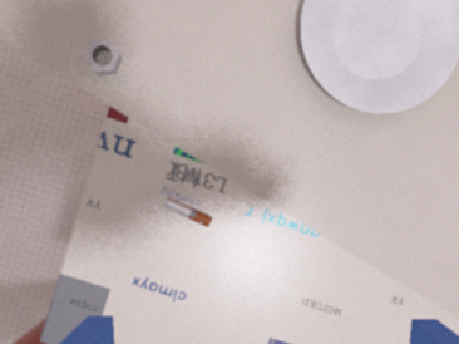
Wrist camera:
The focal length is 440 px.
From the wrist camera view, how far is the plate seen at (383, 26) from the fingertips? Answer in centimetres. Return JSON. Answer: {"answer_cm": 34.9}
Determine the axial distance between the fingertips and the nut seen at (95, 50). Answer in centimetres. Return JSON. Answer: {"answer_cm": 25.3}
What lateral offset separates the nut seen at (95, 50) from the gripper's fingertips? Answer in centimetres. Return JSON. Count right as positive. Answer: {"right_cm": -12.9}
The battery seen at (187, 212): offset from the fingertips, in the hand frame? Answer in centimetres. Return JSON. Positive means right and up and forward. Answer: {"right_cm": -5.2, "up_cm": 1.2, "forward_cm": 24.4}
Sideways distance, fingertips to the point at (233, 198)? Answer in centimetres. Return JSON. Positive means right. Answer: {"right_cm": -1.0}
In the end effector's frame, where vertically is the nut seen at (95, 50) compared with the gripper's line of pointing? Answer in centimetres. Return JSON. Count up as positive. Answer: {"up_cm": 15.0}
